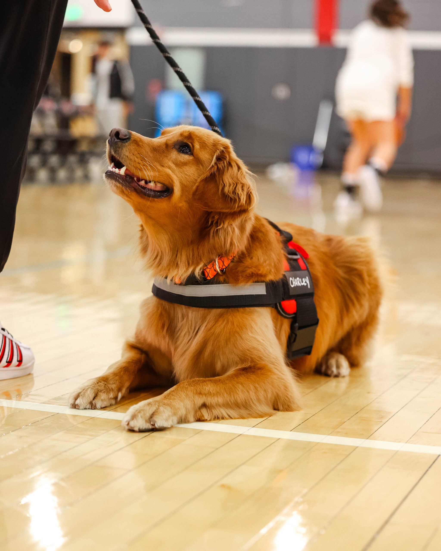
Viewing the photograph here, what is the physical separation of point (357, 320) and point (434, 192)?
10643 millimetres

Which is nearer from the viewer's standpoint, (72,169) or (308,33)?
(72,169)

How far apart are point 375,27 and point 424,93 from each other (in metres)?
8.84

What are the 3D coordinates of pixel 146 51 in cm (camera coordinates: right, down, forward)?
(-200, -605, 1852)

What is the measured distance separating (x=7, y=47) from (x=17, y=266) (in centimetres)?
281

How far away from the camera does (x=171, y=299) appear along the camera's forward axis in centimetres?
255

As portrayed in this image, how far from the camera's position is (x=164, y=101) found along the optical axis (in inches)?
720

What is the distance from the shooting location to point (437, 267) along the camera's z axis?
18.6ft

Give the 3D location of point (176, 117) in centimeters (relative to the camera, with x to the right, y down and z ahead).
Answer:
(-116, -421, 1828)

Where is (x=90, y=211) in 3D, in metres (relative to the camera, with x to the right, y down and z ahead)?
(-1.64, -0.81, 8.69)

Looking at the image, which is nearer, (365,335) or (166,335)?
(166,335)

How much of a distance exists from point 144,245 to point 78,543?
4.54 ft

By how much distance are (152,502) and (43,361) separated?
56.9 inches

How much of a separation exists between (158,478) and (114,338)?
5.28 feet

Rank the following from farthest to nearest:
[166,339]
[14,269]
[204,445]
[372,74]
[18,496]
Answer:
[372,74]
[14,269]
[166,339]
[204,445]
[18,496]

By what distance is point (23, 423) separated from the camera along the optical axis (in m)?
2.27

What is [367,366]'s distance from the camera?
316 cm

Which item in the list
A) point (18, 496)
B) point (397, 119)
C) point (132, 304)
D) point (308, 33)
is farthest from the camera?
point (308, 33)

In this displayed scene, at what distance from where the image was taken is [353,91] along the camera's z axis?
870 centimetres

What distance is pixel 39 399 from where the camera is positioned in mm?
2525

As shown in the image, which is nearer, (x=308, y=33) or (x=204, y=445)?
(x=204, y=445)

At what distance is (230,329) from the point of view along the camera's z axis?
95.8 inches

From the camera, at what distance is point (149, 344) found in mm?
2662
